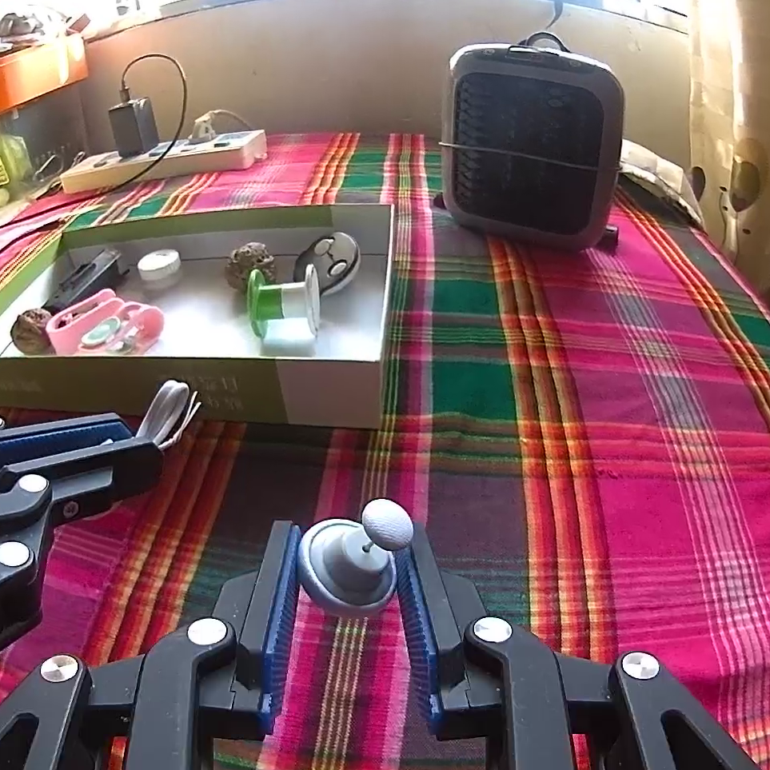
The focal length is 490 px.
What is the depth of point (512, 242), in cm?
29.9
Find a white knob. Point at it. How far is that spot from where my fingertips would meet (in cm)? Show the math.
Where the fingertips would meet: at (346, 549), depth ≈ 12.9 cm
White knob: at (384, 520), depth ≈ 10.1 cm
Ahead = object depth − fingertip depth = 10.1 − 12.9 = -2.8 cm
Right of the fingertips ≈ 0.8 cm
Down from the fingertips ≈ -1.4 cm
Straight-line distance = √(ahead² + right² + down²) = √((-2.8)² + 0.8² + (-1.4)²) = 3.2 cm
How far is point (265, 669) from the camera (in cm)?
7.2
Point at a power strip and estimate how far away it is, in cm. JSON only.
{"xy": [233, 149], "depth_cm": 43.8}
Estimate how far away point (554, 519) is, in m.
0.161
